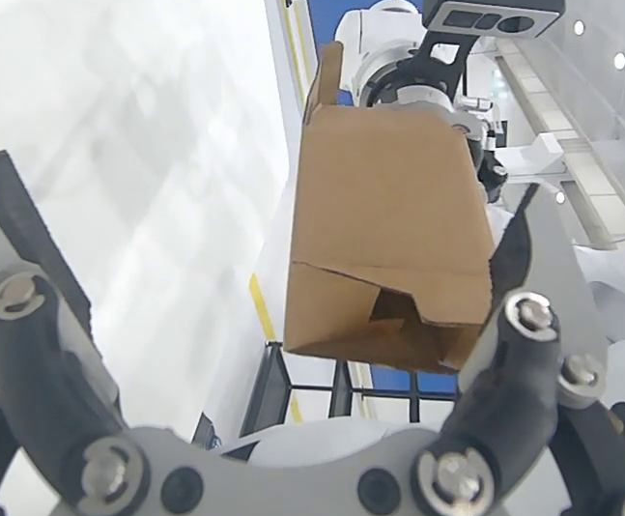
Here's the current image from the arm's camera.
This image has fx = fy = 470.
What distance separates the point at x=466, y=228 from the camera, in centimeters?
18.4 cm.
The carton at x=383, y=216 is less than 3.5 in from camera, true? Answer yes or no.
No.
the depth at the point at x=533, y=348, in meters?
0.084 m.
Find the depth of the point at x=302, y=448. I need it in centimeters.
65.6 cm.
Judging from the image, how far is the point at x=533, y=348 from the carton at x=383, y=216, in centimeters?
10.6 cm.
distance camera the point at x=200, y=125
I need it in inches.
18.6 in.
